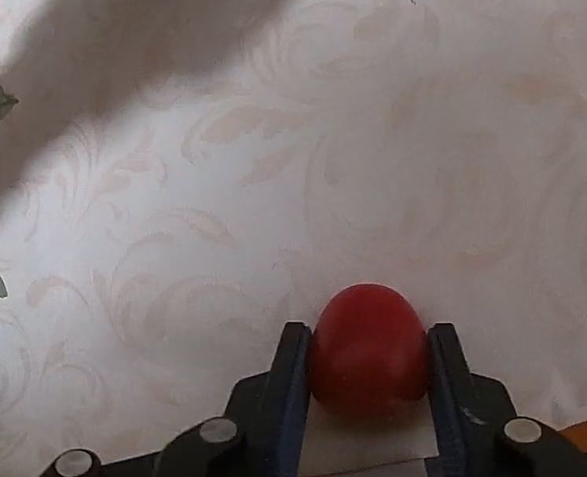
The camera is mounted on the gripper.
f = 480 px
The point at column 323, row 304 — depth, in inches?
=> Roughly 5.3 inches from the viewpoint.
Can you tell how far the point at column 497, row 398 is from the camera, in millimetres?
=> It's 86 millimetres away.
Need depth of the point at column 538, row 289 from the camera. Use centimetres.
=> Somewhere near 12.1 centimetres.
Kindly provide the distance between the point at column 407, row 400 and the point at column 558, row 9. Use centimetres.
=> Roughly 14.3 centimetres in a straight line.
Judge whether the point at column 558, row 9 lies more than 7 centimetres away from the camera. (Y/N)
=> Y
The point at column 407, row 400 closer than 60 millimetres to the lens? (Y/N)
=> N
